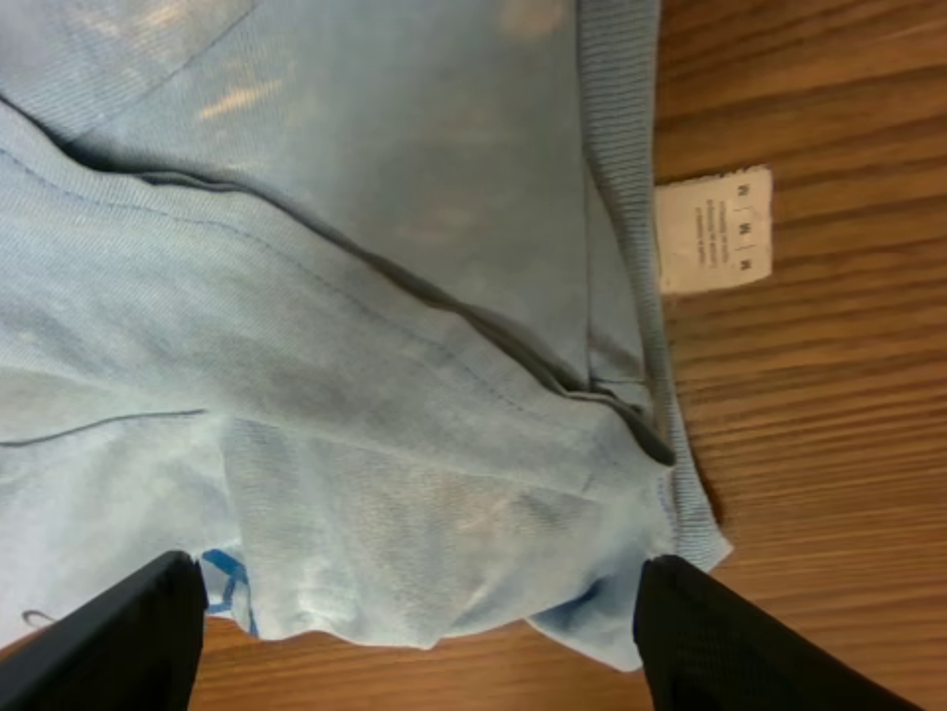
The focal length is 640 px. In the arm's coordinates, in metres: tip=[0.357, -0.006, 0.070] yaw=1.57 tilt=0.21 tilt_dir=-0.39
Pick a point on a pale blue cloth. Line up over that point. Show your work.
Pale blue cloth: at (251, 356)
Going straight down, the gripper lands at: (445, 321)
Error right in the picture: about -0.049 m
Error up in the picture: about -0.013 m
Picture right, in the arm's axes = (cos(yaw), sin(yaw)) = (cos(1.57), sin(1.57)) = (0.001, 1.000)
Picture up, in the arm's axes = (-sin(yaw), cos(yaw)) = (-1.000, 0.001)
Move = error right * picture right + error up * picture up = -0.049 * (0.001, 1.000) + (-0.013) * (-1.000, 0.001) = (0.013, -0.049) m
New position = tip + move = (0.357, -0.006) + (0.013, -0.049) = (0.370, -0.055) m
Length of the move = sqrt(0.013^2 + (-0.049)^2) = 0.051 m
Lined up already (within 0.02 m)? 0.051 >= 0.02, so no
